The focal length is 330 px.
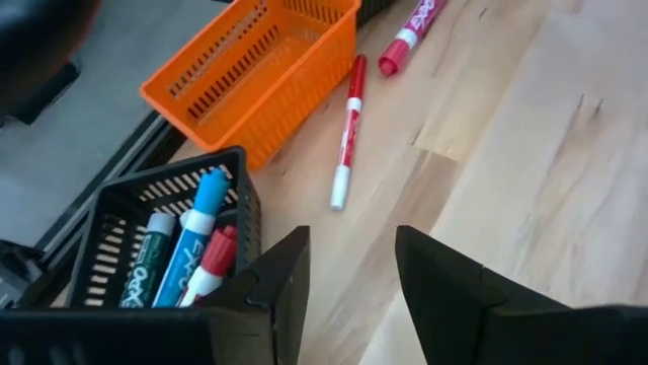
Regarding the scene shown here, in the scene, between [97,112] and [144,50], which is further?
[144,50]

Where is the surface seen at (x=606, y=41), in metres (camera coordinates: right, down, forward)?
(0.194, -0.100, 0.225)

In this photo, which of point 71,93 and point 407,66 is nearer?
point 407,66

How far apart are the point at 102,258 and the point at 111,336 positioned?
21.2 cm

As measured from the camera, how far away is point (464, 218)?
197mm

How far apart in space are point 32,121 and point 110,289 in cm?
259.4

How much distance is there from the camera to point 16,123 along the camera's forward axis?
2.12 metres

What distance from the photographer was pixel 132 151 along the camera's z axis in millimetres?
285

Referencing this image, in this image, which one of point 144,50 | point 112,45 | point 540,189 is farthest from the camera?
point 112,45

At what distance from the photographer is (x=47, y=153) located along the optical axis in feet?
6.15

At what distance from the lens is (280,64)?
30.4 cm

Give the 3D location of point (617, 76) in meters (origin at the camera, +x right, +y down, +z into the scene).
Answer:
(0.189, -0.071, 0.211)

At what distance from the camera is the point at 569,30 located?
0.777 ft

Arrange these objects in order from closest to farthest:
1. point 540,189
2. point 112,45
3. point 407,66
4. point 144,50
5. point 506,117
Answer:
point 540,189 → point 506,117 → point 407,66 → point 144,50 → point 112,45

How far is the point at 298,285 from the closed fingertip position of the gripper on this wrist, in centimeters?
3.4

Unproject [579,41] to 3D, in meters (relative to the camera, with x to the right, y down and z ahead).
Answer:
(0.181, -0.103, 0.231)

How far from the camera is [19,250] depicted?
264mm

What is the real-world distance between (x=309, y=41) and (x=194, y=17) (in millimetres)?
2186

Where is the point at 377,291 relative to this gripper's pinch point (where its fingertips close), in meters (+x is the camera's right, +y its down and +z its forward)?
(0.020, 0.043, 0.083)

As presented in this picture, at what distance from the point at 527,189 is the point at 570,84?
8.5 cm

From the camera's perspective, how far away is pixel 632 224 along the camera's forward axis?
0.17 meters

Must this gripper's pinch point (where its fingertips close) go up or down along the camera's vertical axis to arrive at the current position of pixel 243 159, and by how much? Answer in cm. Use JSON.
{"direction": "up", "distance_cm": 3.4}

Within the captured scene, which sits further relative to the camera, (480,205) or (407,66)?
(407,66)

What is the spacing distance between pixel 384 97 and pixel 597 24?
6.22 inches

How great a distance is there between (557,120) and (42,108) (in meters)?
2.76

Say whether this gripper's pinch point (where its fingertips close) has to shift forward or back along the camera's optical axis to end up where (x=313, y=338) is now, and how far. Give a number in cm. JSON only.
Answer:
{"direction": "forward", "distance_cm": 8.1}

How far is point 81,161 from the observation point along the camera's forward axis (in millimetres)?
1748
